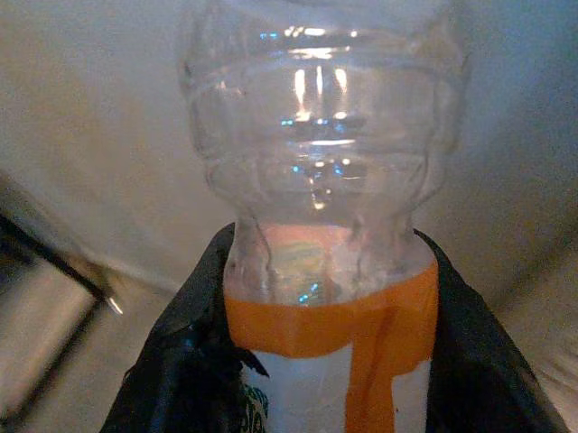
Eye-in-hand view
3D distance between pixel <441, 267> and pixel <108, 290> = 39.1 inches
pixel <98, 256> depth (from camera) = 32.8 inches
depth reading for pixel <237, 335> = 2.5 inches
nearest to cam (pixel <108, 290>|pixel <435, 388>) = pixel <435, 388>
